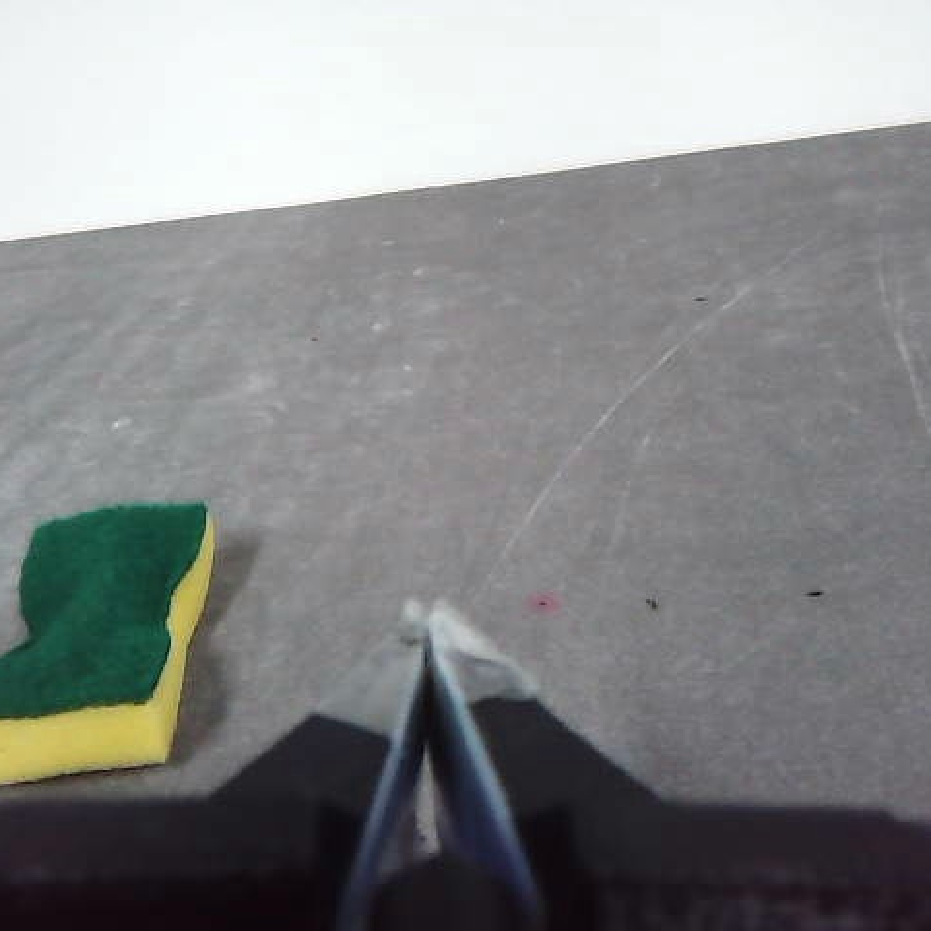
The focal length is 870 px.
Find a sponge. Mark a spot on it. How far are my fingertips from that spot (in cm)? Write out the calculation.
Where the fingertips would meet: pixel (427, 631), depth ≈ 13.4 cm
Sponge: pixel (84, 697), depth ≈ 26.1 cm
Forward = object depth − fingertip depth = 26.1 − 13.4 = 12.7 cm
Right of the fingertips ≈ -10.2 cm
Down from the fingertips ≈ 4.4 cm
Straight-line distance = √(forward² + right² + down²) = √(12.7² + (-10.2)² + 4.4²) = 16.9 cm
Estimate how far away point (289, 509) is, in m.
0.383
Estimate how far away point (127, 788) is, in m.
0.270
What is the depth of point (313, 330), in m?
0.542
